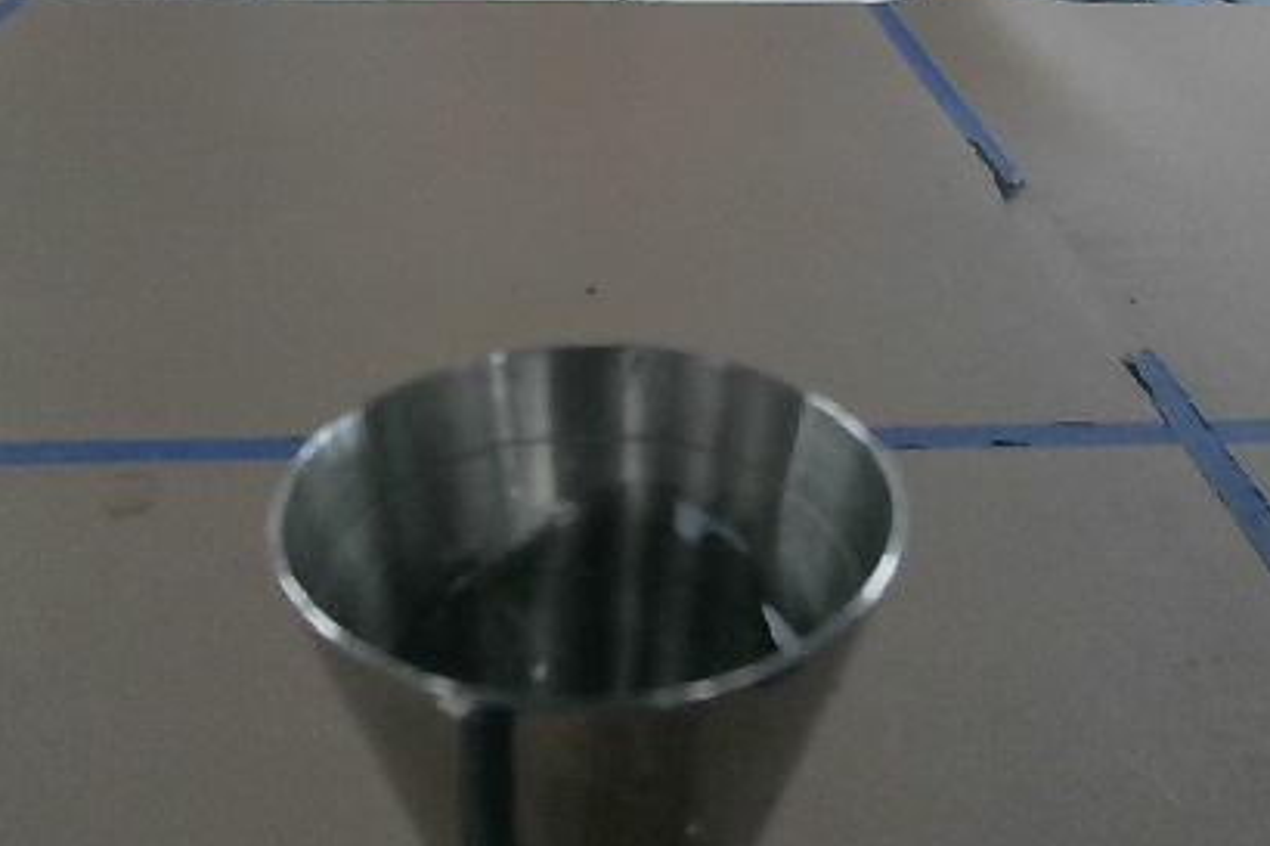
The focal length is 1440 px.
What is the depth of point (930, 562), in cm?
30.0
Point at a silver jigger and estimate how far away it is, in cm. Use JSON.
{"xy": [583, 571], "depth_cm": 13.3}
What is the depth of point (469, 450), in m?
0.128
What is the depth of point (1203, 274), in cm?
43.0
